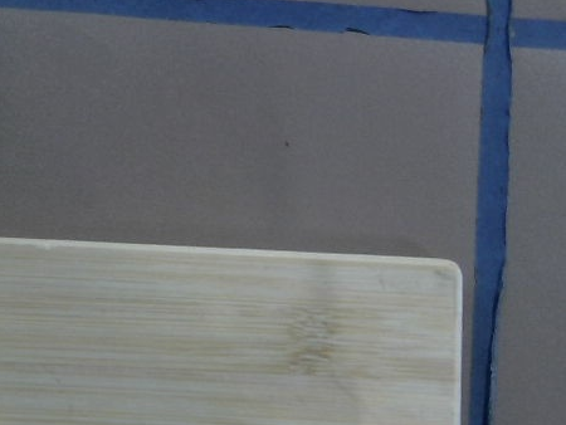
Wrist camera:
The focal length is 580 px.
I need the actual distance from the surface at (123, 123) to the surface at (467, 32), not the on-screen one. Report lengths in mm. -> approx 117mm
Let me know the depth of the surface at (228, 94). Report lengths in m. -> About 0.191m.
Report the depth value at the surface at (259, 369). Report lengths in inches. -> Maybe 6.6in.
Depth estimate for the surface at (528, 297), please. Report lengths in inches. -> Looks like 7.3in.
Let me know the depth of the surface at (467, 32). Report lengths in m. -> Looks like 0.197m.
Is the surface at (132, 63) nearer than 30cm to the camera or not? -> Yes
